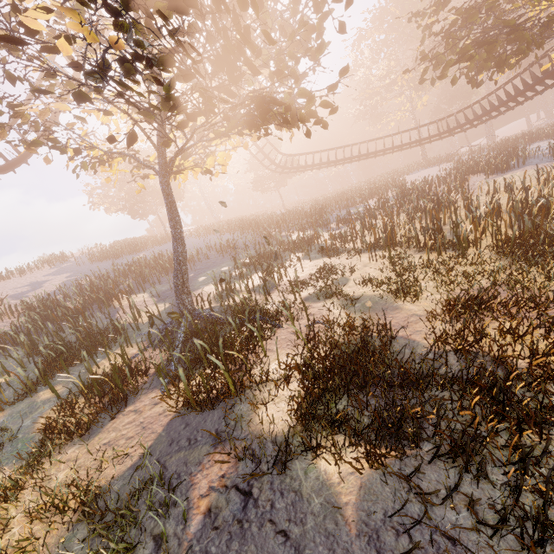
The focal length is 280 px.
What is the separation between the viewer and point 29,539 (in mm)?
4188

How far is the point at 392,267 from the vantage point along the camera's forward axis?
10.8m

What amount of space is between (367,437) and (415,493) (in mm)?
874

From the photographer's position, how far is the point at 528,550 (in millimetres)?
2594

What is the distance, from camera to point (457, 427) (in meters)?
4.00

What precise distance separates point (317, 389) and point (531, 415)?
3.23m

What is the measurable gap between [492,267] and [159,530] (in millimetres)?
10173

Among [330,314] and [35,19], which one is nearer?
[35,19]

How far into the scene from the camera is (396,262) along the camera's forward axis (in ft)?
36.5

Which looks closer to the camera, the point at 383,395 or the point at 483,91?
the point at 383,395

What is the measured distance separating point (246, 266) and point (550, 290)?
42.3 ft

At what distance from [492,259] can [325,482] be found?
815 cm

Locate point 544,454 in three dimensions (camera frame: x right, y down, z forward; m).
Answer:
(2.98, 1.97, 3.09)

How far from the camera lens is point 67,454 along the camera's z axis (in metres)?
5.82

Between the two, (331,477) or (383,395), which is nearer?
(331,477)

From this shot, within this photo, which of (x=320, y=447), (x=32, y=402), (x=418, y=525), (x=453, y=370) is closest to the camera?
(x=418, y=525)

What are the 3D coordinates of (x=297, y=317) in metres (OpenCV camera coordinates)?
(0.63, 1.25, 8.58)

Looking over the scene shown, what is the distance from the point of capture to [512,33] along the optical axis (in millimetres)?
12633

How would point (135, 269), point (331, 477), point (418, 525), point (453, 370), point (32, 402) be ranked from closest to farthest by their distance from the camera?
point (418, 525), point (331, 477), point (453, 370), point (32, 402), point (135, 269)

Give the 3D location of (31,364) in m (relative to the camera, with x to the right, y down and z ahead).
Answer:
(-9.54, 3.41, 10.77)

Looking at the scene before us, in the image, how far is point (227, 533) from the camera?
3.56 meters

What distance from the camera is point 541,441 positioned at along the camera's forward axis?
343cm

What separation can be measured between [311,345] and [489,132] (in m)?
68.3
